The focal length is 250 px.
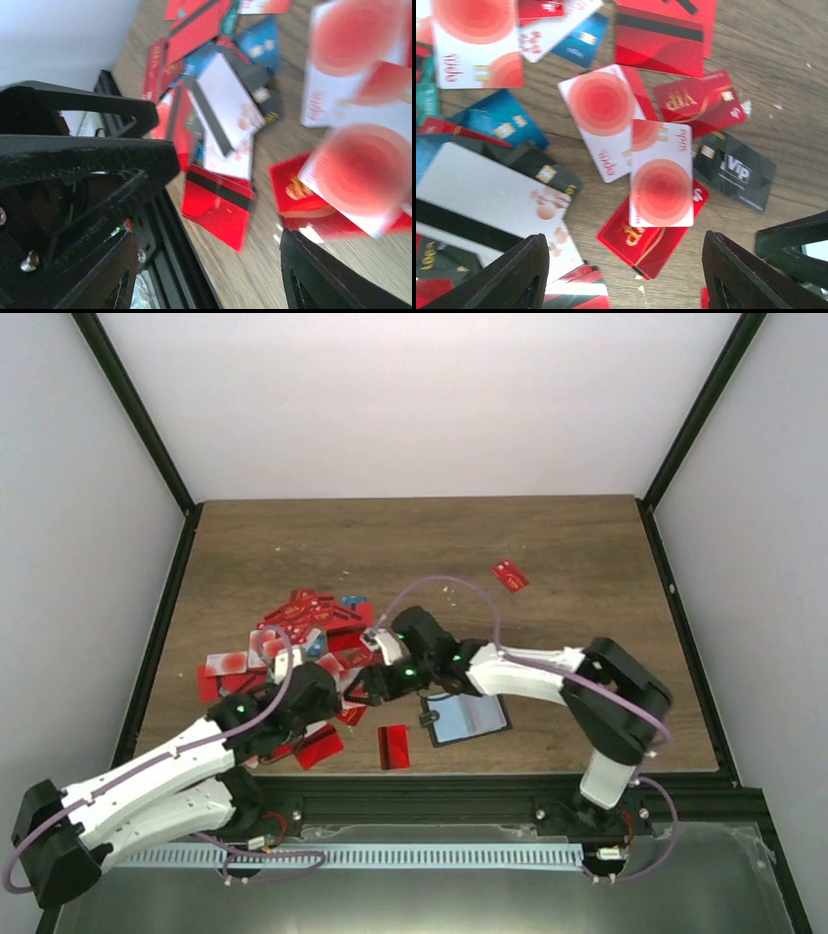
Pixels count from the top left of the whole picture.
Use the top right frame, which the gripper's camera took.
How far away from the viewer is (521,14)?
191mm

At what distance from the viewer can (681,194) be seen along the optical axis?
0.208 metres

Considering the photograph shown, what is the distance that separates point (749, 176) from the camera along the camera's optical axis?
0.233 metres

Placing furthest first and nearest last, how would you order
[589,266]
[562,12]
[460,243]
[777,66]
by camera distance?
1. [777,66]
2. [562,12]
3. [589,266]
4. [460,243]

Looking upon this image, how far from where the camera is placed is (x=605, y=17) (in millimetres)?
216

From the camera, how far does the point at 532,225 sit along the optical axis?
0.166 meters

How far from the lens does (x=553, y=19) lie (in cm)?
20.0

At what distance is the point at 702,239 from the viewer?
20.9 centimetres

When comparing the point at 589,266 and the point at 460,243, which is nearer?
the point at 460,243

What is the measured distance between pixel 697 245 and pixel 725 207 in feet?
0.141

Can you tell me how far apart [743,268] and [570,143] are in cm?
14.8

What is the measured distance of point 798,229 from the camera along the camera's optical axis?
0.123 m

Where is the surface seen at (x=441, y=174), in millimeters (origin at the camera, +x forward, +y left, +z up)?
(152, 111, -11)

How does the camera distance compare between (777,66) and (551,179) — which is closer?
(551,179)

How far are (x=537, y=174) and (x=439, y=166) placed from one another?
0.058 metres

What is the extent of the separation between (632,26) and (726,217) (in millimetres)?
186

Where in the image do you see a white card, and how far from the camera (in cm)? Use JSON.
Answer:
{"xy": [660, 177], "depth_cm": 20.5}

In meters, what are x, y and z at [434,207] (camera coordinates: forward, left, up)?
(0.148, 0.113, -0.030)
